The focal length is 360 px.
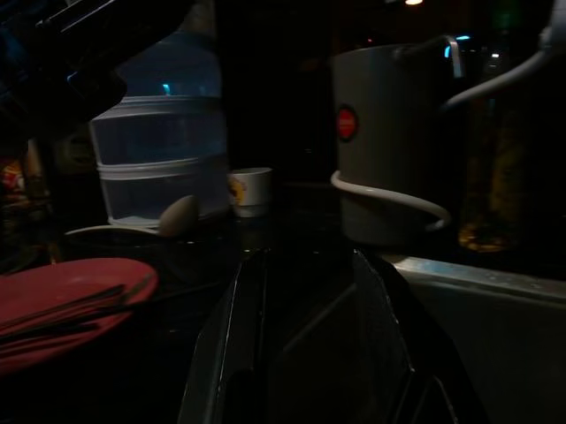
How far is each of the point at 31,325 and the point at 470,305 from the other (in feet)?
1.43

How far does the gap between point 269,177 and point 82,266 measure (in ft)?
1.07

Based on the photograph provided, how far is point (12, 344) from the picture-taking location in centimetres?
27.6

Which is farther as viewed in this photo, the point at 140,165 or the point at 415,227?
the point at 140,165

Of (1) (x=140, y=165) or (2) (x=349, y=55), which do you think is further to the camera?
(1) (x=140, y=165)

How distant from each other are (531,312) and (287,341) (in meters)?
0.25

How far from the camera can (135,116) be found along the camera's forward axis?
0.56 meters

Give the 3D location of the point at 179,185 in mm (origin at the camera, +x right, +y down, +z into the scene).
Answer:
(-169, -26, 593)

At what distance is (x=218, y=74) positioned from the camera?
24.60 inches

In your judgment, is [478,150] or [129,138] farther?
[129,138]

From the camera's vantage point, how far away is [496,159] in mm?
382

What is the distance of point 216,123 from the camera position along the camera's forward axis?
63.3cm

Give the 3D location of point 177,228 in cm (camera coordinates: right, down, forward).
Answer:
(-15.6, 4.2, 53.4)

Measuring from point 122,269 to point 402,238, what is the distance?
1.101ft

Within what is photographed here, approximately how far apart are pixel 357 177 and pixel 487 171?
143 mm

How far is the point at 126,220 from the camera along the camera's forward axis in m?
0.61

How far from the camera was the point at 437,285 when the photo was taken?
403 millimetres

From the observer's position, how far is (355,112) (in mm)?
424

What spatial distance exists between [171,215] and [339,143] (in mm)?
265

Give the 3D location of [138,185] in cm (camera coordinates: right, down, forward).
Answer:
(-23.8, -2.6, 59.3)

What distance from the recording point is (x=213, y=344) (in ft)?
0.23
